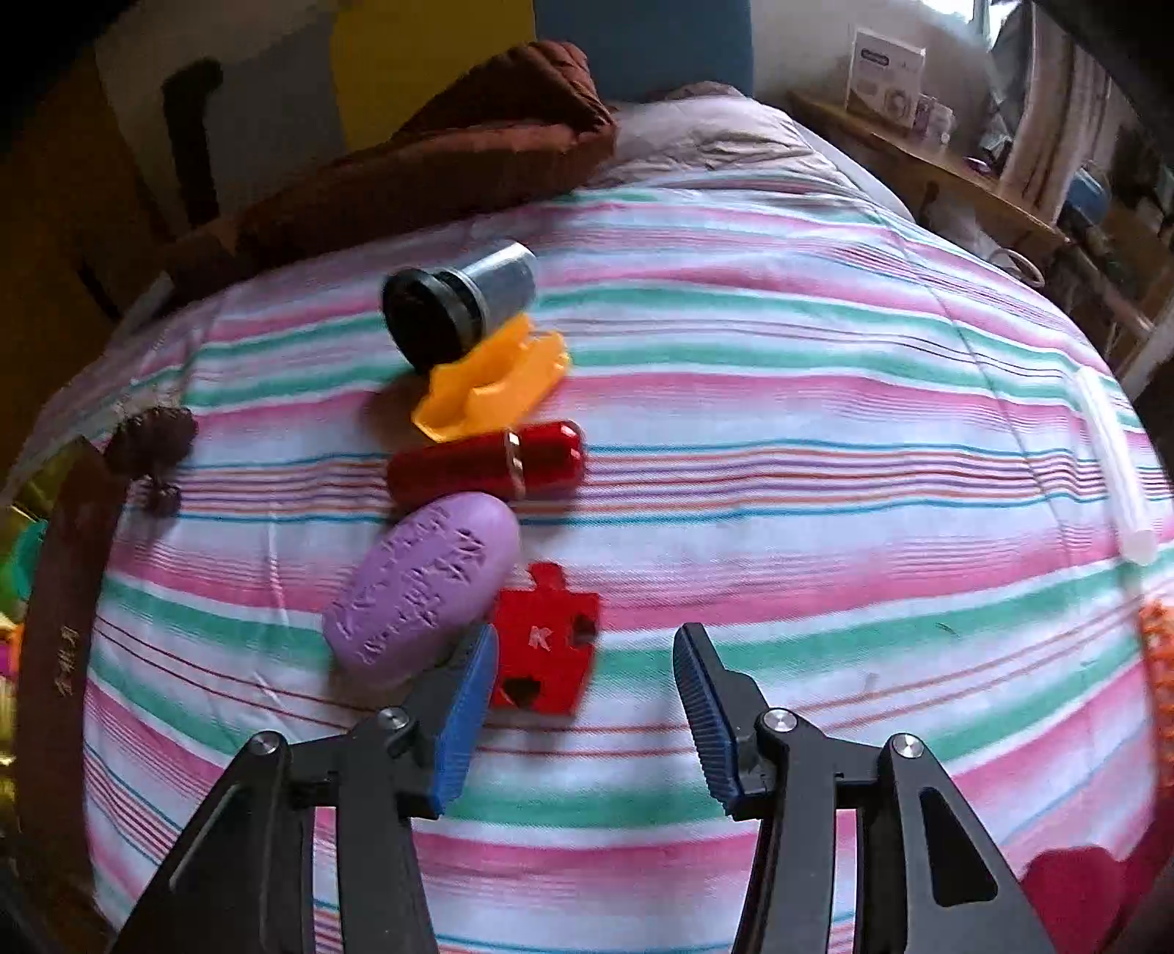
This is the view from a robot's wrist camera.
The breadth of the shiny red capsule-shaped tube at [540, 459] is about 2 centimeters.
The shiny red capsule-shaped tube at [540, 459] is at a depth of 15 centimeters.
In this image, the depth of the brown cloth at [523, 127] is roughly 23 centimeters.
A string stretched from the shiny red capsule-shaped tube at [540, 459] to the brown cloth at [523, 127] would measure 27 centimeters.
